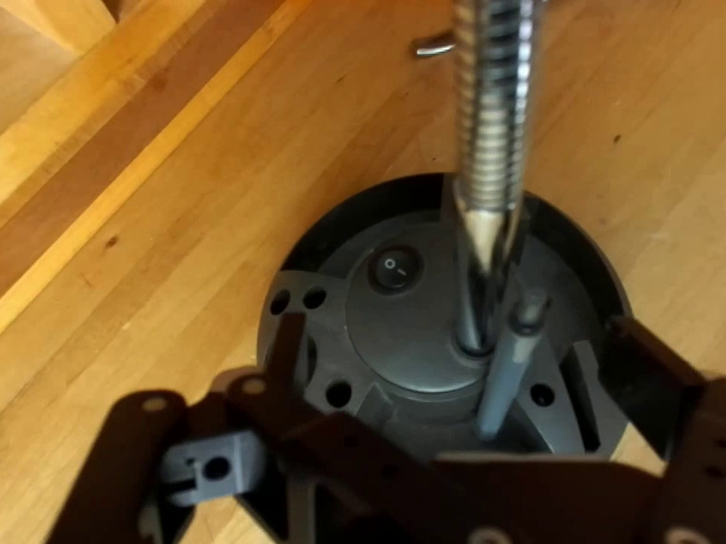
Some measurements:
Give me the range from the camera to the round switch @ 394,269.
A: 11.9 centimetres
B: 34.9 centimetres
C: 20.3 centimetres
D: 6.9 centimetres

C

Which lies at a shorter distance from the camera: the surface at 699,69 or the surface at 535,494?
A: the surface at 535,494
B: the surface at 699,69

A

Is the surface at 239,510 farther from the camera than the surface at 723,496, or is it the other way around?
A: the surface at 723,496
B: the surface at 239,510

B

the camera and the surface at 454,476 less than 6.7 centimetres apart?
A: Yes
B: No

B

